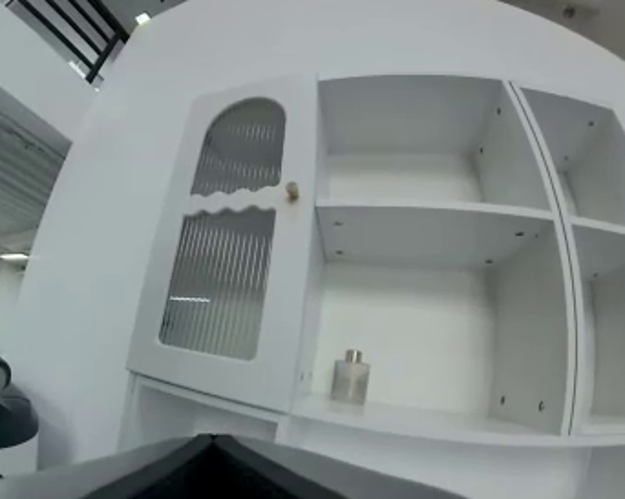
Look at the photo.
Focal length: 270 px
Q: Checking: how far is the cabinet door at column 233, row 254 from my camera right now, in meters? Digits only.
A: 0.431
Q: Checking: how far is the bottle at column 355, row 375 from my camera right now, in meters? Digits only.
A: 0.478
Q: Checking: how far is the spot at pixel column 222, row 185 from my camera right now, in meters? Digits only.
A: 0.484
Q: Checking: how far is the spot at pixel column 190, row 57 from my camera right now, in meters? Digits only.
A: 1.158
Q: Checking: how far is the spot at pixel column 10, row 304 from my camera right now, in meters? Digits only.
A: 3.302
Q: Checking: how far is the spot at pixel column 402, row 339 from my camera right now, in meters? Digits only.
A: 0.573
